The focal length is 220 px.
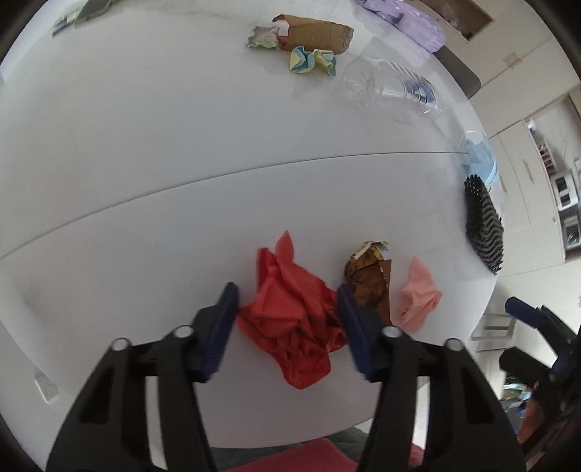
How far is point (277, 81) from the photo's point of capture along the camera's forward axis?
0.172 meters

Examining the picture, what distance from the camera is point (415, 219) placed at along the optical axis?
186 mm

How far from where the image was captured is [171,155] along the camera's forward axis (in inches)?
5.03

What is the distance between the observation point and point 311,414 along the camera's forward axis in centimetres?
11.8

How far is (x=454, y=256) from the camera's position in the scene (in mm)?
200

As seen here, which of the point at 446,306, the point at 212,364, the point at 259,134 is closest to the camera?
the point at 212,364

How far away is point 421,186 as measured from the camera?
0.201m

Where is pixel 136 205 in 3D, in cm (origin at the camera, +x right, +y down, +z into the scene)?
(-9.2, -1.9, 11.4)

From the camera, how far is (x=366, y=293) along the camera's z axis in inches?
5.19

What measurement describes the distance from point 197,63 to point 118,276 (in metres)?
0.192

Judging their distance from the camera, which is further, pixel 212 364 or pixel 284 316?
pixel 284 316

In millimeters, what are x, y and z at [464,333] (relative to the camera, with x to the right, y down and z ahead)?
(218, 119, 187)

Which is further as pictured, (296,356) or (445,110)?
(445,110)

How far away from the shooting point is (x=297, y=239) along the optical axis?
0.143 metres

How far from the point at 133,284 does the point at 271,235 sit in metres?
0.090

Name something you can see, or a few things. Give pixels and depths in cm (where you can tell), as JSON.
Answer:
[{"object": "brown wrapper", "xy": [370, 280], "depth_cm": 13.2}, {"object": "clear plastic bottle", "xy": [392, 91]}, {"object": "pink tissue", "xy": [418, 298], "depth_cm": 14.2}, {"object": "white round table", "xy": [182, 145], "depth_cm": 13.1}, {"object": "crumpled red paper", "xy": [291, 320], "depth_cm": 9.2}]

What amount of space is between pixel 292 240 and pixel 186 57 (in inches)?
8.07

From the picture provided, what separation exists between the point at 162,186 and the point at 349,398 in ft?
0.646
